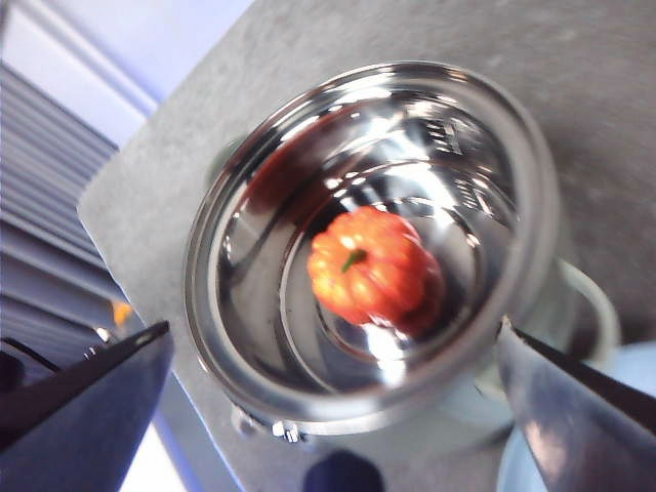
Input: Approach-axis distance from fingertips to the blue plate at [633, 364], please. Tell me briefly.
Output: 115mm from the fingertips.
Input: Which direction and how far sideways to align the fingertips with the blue plate? Tell me briefly.
Output: Probably 177mm to the right.
Input: To aim at the blue plate, must I shift up or down in what my camera sees? Tell me briefly.
Output: Looks like down.
